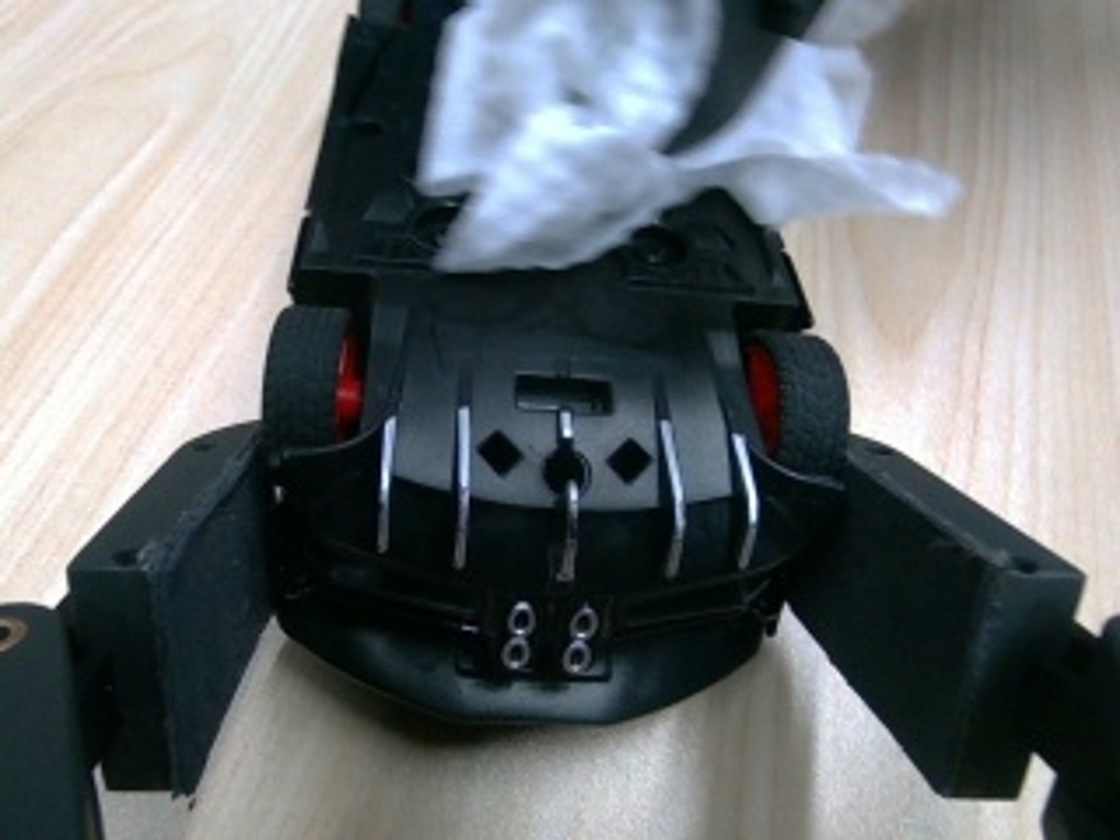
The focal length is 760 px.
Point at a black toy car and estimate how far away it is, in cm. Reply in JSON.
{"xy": [558, 435], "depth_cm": 7.5}
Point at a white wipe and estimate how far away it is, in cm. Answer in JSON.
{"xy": [572, 78], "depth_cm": 8.3}
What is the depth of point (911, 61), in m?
0.181
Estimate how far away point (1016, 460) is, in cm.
12.2
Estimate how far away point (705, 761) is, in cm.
9.9
